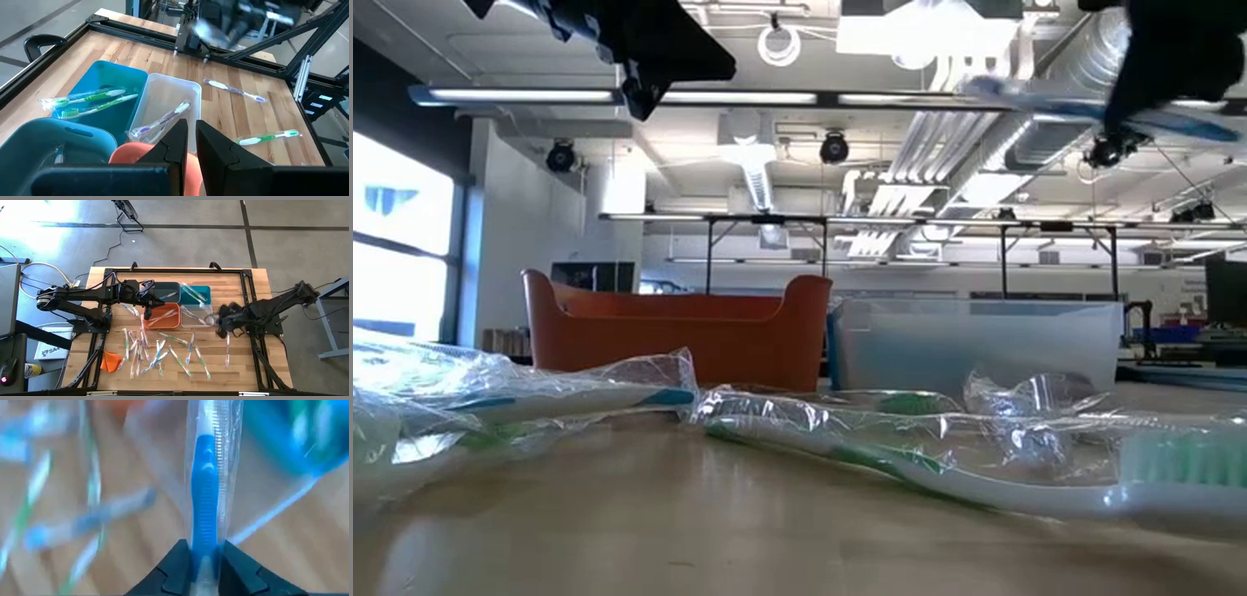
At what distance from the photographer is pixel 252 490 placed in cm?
28.3

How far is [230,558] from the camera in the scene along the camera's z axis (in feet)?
0.262

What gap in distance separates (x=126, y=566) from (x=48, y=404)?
0.897 ft

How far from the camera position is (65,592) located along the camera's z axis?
0.933 feet

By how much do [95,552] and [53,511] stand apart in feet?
0.280

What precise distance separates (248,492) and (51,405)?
31.9cm

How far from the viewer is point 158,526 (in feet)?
0.950

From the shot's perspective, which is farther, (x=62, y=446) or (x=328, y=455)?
(x=62, y=446)

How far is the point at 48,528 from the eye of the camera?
30.9 centimetres

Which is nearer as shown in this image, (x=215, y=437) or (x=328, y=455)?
(x=215, y=437)

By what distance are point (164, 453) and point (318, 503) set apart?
0.205 meters

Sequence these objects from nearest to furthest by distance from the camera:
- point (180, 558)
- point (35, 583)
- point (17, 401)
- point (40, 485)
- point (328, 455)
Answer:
point (180, 558) → point (328, 455) → point (35, 583) → point (40, 485) → point (17, 401)

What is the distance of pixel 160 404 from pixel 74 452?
14.4 centimetres

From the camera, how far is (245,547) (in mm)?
269

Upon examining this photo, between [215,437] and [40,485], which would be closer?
[215,437]

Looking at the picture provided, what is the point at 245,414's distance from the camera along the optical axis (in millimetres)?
297

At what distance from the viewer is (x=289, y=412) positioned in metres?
0.278

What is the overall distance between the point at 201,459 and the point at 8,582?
33.6cm

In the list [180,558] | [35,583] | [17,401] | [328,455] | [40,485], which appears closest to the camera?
[180,558]

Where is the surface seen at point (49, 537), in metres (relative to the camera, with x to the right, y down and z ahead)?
(-0.167, 0.053, 0.306)

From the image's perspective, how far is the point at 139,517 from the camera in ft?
0.970

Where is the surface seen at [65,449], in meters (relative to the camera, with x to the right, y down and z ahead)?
(-0.156, -0.070, 0.335)

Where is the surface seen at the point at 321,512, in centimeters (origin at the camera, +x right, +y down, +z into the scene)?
(17.9, 1.7, 26.6)
